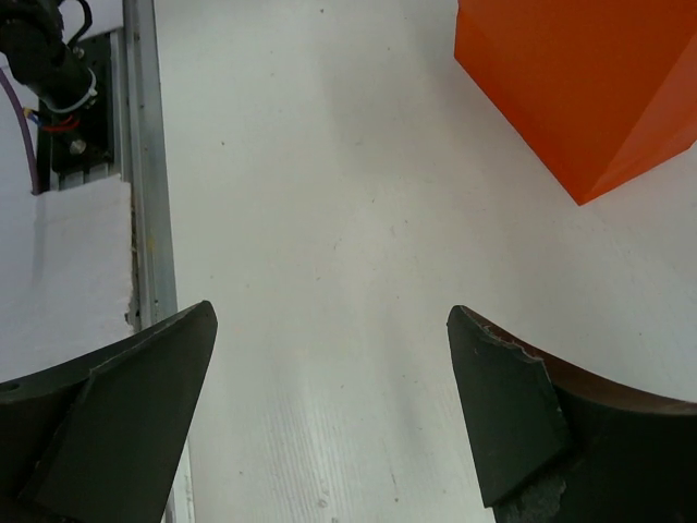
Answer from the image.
Depth to point column 100, row 476, please. Use mm.
Roughly 82 millimeters
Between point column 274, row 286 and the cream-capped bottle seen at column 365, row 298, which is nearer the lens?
I can't tell, because I don't see any cream-capped bottle.
Where in the image do you see a metal rail, and how far from the camera (in mm)?
column 147, row 163, 472 millimeters
